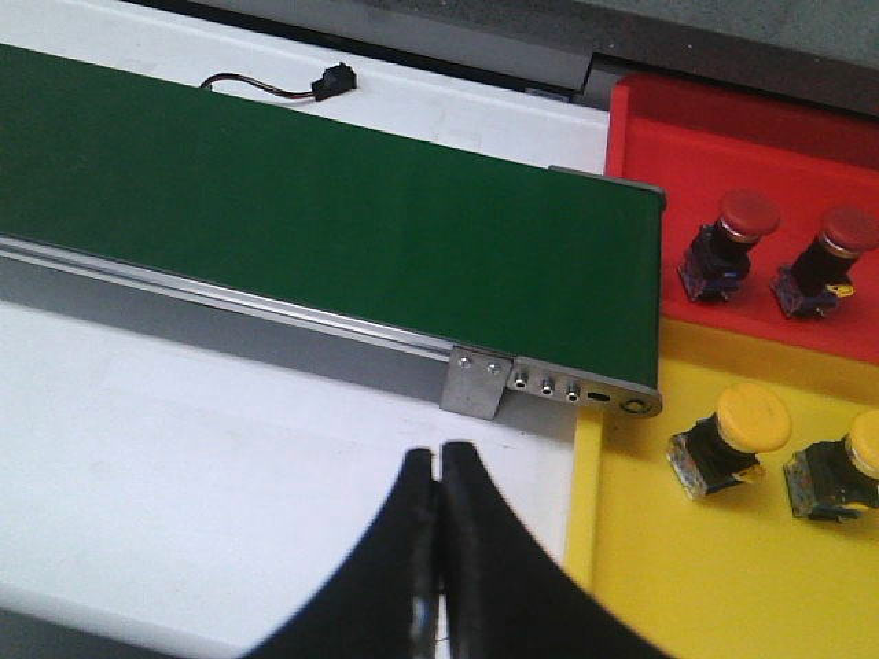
1. If this image were spun half a turn, would the gripper appear left of the yellow button at [751, 415]?
1) no
2) yes
1) no
2. Cropping in from just one edge, from which edge, bottom or top, would the red button at [749, 212] survive longer than the yellow button at [751, 415]?
1) bottom
2) top
1) bottom
3. Splitting the image down the middle and listing items per half, on which half's list, left or right, does the yellow tray at [721, 577] appear?
1) right
2) left
1) right
